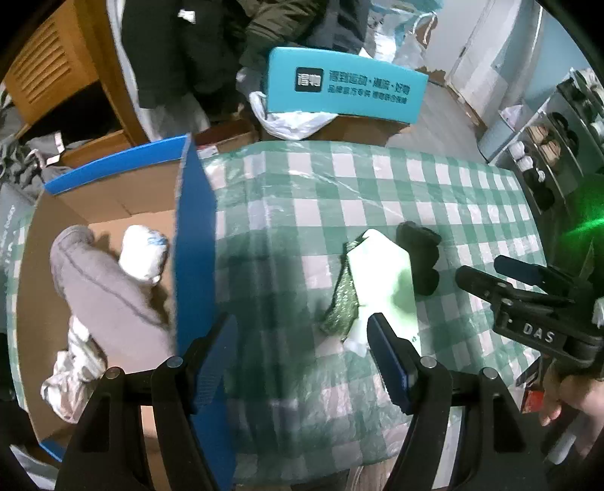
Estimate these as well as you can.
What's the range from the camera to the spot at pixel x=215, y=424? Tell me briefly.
0.138 meters, roughly.

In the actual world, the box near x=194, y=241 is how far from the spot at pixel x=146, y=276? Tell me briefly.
~0.083 meters

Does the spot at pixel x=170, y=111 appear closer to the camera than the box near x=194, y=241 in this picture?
No

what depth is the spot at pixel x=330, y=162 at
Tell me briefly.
Roughly 0.286 meters from the viewpoint.

